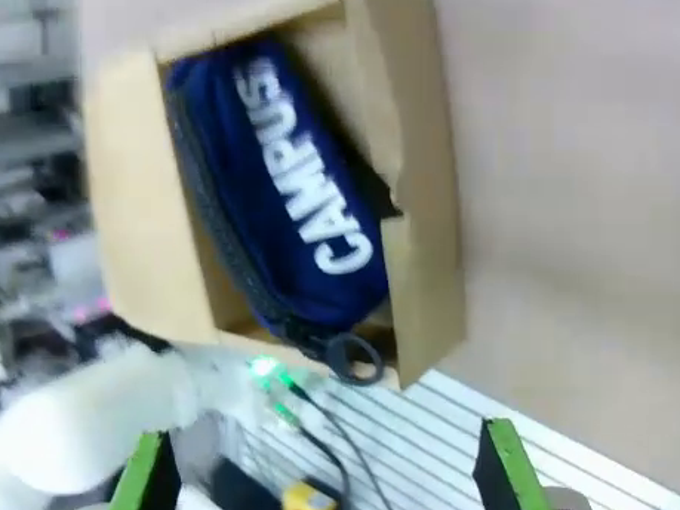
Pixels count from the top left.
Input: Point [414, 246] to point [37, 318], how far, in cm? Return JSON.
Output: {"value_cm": 228.8}
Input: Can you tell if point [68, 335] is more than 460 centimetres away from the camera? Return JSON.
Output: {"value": false}
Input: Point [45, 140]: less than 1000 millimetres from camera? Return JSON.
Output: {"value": false}
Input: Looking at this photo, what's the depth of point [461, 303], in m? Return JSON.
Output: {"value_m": 0.371}
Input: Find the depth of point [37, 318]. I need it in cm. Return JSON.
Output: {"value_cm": 211.7}
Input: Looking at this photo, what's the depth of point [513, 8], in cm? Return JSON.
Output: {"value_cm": 28.9}
